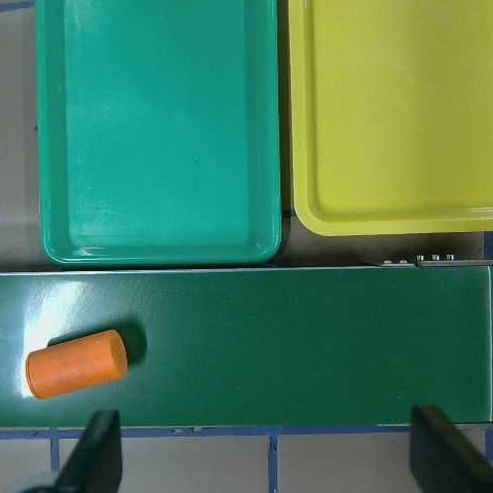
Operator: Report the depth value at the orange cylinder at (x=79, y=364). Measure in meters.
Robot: 0.440 m
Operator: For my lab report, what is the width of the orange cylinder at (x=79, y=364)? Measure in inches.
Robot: 1.7 in
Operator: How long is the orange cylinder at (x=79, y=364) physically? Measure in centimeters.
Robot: 9.3 cm
